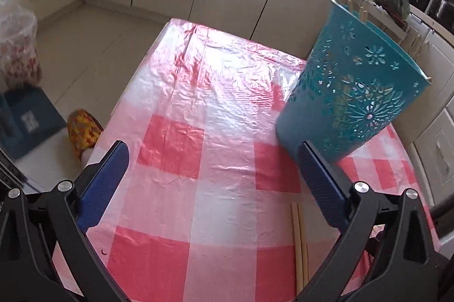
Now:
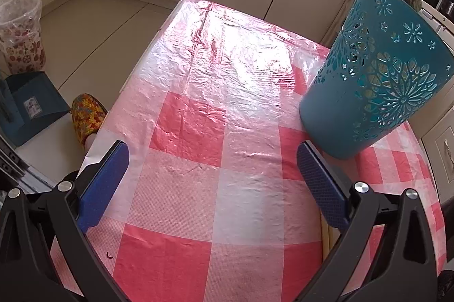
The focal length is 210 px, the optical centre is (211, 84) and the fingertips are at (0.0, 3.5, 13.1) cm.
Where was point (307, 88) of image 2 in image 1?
[284, 104]
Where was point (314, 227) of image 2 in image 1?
[286, 233]
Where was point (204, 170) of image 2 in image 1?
[183, 182]
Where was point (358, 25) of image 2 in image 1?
[324, 48]
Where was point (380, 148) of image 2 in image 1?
[361, 157]
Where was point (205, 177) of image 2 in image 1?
[185, 187]
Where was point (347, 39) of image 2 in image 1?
[315, 62]
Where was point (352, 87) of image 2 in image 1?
[320, 106]
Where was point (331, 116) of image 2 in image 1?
[302, 132]
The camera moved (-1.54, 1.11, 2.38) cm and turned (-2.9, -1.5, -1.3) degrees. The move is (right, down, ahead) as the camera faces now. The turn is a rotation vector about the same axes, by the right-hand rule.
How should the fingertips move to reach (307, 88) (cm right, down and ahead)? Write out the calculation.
Match in image 1: (284, 104)
Lens distortion: too large to triangulate
Depth by eye ≈ 25.5 cm
Right of the camera ≈ 12.6 cm
Down from the camera ≈ 0.5 cm
From the fingertips = (right, down, depth) - fingertips = (12.6, 0.5, 25.5) - (0.0, 3.5, 13.1) = (12.6, -3.0, 12.4) cm
Between the fingers? no
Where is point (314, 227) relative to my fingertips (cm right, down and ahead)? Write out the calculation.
Match in image 1: (286, 233)
Lens distortion: too large to triangulate
Depth by eye ≈ 12.4 cm
Right of the camera ≈ 8.3 cm
Down from the camera ≈ 11.6 cm
From the fingertips = (right, down, depth) - fingertips = (8.3, 11.6, 12.4) - (0.0, 3.5, 13.1) = (8.3, 8.1, -0.7) cm
Between the fingers? no
